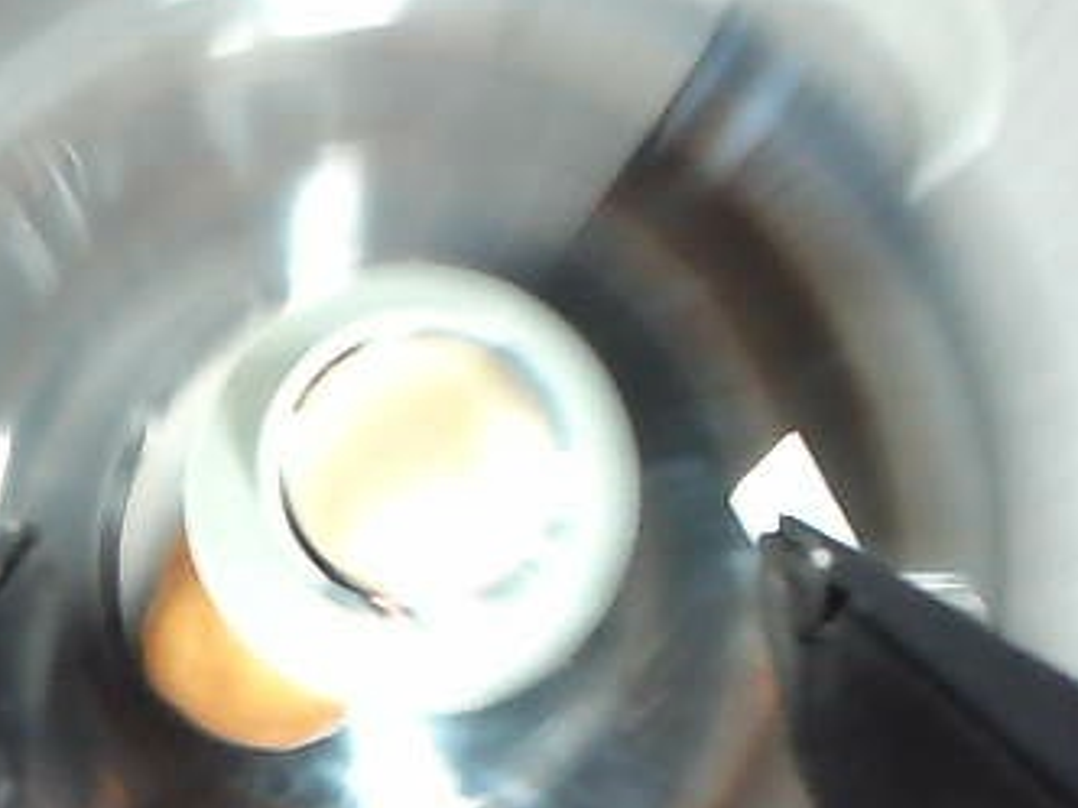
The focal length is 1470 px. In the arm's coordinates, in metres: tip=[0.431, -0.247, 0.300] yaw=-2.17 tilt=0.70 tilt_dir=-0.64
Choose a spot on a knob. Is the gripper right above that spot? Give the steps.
Knob: at (404, 527)
Spot straight below the gripper: (386, 664)
Error right in the image ≈ 0.002 m
Error up in the image ≈ 0.018 m
Image right, in the arm's axes = (cos(yaw), sin(yaw)) = (cos(-2.17), sin(-2.17)) = (-0.564, -0.826)
Image up, in the arm's axes = (-sin(yaw), cos(yaw)) = (0.826, -0.564)
Move = error right × image right + error up × image up = 0.002 × (-0.564, -0.826) + 0.018 × (0.826, -0.564) = (0.014, -0.012) m
New position = tip + move = (0.431, -0.247) + (0.014, -0.012) = (0.445, -0.259) m
Length of the move = √(0.014² + (-0.012)²) = 0.018 m
Lined up (within 0.02 m)? 0.018 < 0.02, so yes
